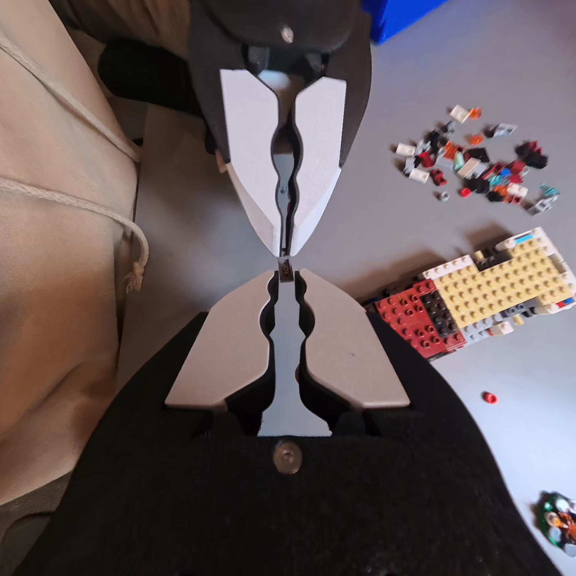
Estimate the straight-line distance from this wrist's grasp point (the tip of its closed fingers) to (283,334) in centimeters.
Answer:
7.2

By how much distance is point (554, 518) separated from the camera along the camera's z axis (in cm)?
16.0

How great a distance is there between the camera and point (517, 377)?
0.189m

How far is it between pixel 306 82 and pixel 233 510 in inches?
7.00

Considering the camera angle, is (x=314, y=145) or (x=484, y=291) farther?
(x=484, y=291)

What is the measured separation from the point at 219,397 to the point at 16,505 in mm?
370

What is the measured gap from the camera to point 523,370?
190 millimetres

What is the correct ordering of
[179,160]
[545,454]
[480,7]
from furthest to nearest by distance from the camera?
[480,7], [179,160], [545,454]

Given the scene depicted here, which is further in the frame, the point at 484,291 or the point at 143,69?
the point at 143,69

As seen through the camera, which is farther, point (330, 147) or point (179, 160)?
point (179, 160)

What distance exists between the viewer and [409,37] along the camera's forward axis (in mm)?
269

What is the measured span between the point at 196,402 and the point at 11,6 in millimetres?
258

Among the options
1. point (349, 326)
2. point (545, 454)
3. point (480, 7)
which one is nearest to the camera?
point (349, 326)

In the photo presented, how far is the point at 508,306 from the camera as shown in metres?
0.182

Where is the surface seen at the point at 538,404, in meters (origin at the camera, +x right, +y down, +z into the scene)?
(0.190, 0.089, 0.184)

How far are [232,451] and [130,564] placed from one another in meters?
0.020

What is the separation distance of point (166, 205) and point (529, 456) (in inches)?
14.04

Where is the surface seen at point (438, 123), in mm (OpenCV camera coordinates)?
(152, -166, 244)

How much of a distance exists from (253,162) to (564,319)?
271 mm

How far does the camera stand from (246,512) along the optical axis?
0.139 feet

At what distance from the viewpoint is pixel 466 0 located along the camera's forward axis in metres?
0.280

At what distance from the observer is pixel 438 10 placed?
278 mm

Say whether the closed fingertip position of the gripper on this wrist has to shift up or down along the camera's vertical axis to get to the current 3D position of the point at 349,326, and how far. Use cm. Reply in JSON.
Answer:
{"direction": "down", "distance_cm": 2.2}

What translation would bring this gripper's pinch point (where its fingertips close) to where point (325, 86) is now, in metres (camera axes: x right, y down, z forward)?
(0.020, -0.095, -0.021)

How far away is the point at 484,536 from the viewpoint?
4.0cm

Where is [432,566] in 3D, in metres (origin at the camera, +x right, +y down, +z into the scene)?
(0.022, 0.043, 0.037)

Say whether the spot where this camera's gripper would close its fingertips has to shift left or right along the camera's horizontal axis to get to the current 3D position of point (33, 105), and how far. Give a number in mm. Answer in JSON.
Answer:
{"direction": "left", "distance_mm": 147}
